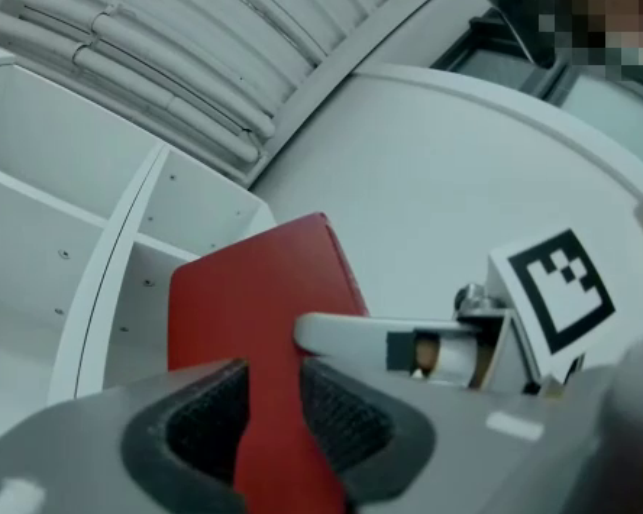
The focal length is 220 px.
Of the red book and the point at column 112, row 186, which has the smaller depth? -> the red book
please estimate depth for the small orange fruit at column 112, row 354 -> small orange fruit not found
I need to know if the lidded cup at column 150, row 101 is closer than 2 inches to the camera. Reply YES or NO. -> not visible
Give me the range from the camera to the point at column 90, row 265. -> approximately 4.5 inches
How much distance lies between the point at column 261, row 94 and the point at column 277, row 290, point to point? -> approximately 59.6 inches
Check whether the camera can see a white shelf. Reply YES or NO. -> YES
